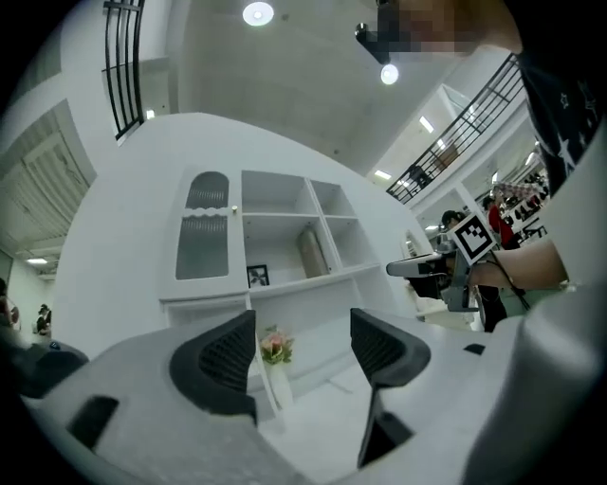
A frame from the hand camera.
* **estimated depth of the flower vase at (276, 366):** 465 millimetres
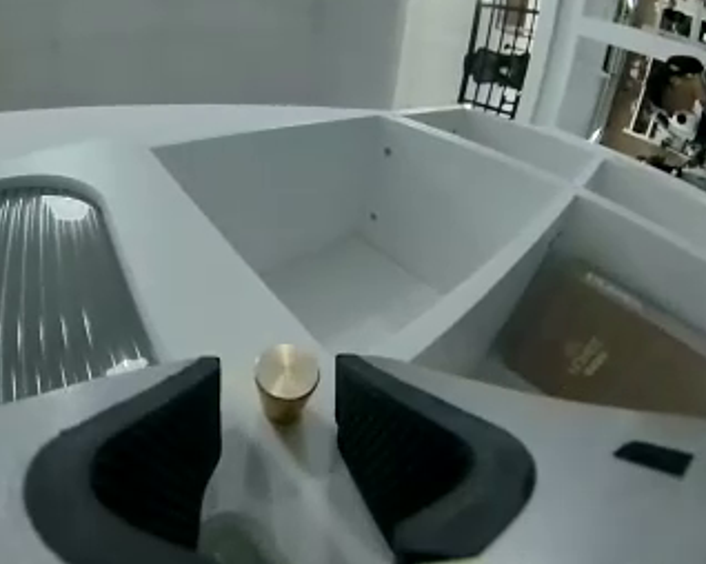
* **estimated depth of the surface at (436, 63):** 5450 millimetres
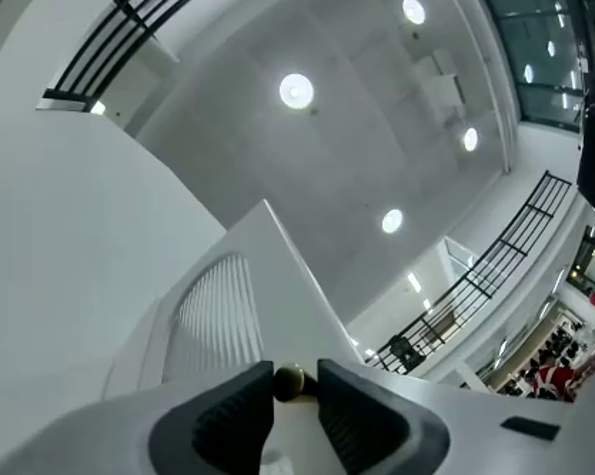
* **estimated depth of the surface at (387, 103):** 4463 millimetres
